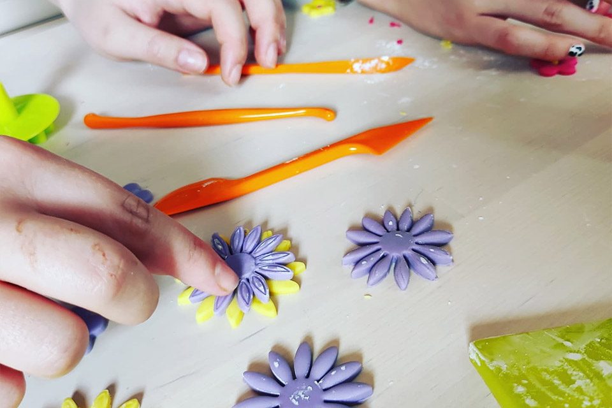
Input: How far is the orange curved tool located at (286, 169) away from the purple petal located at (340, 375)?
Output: 4.5 inches
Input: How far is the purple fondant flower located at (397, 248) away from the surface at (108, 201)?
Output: 4.7 inches
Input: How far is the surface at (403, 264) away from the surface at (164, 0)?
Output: 9.4 inches
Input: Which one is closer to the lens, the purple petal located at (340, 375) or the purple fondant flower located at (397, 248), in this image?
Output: The purple petal
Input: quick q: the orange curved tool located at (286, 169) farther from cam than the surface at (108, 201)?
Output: Yes
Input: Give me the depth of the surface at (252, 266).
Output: 11.6 inches
